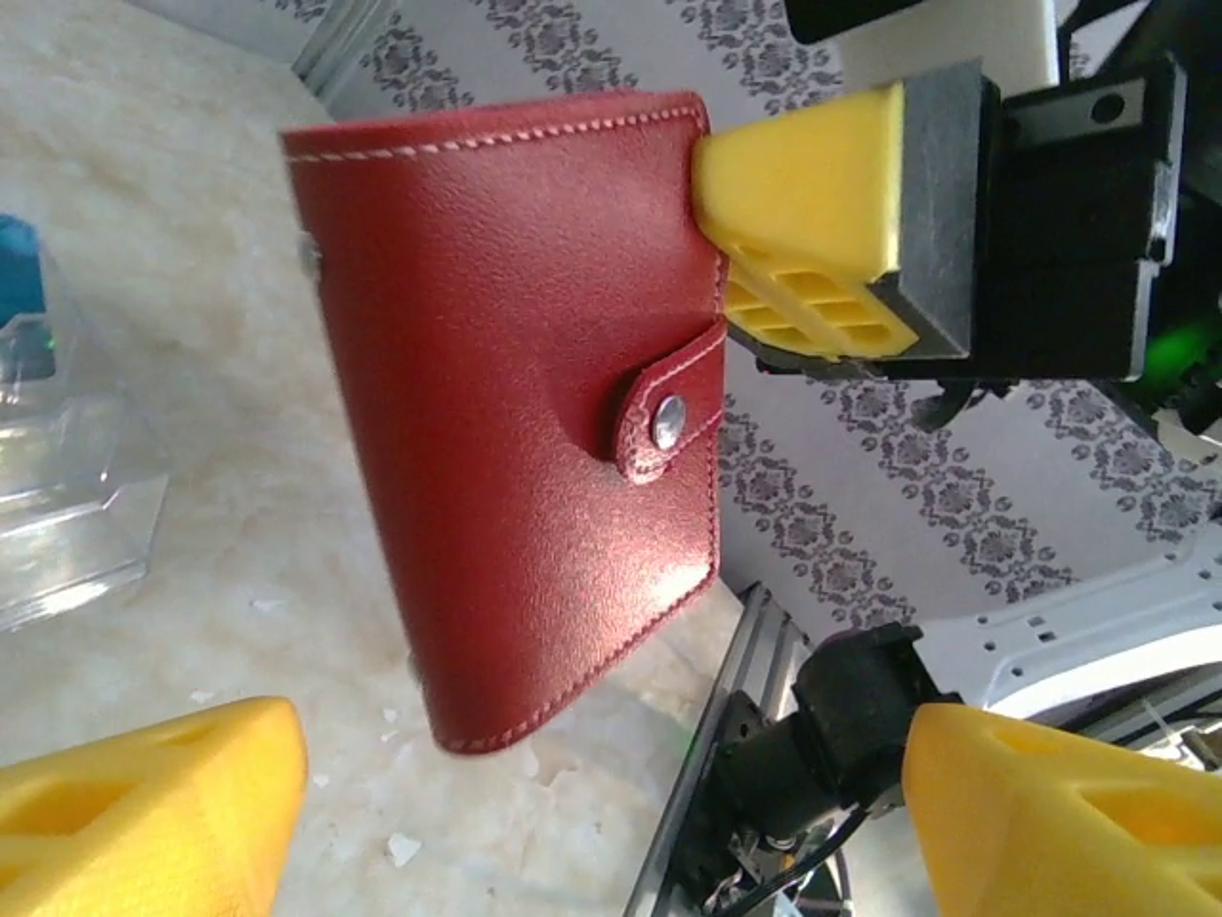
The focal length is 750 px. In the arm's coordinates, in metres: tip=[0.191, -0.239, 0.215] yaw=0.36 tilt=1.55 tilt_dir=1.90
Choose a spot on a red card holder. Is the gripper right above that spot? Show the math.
Red card holder: pixel (520, 272)
Spot straight below the gripper: below the image
Gap right in the image ≈ -0.042 m
Gap up in the image ≈ 0.038 m
Image right, in the arm's axes = (cos(yaw), sin(yaw)) = (cos(0.36), sin(0.36)) = (0.936, 0.352)
Image up, in the arm's axes = (-sin(yaw), cos(yaw)) = (-0.352, 0.936)
Move = gap right * image right + gap up * image up = -0.042 * (0.936, 0.352) + 0.038 * (-0.352, 0.936) = (-0.053, 0.021) m
New position = tip + move = (0.191, -0.239) + (-0.053, 0.021) = (0.138, -0.218) m
Distance to move = sqrt((-0.053)^2 + 0.021^2) = 0.057 m
Lined up (within 0.02 m)? 0.057 >= 0.02, so no
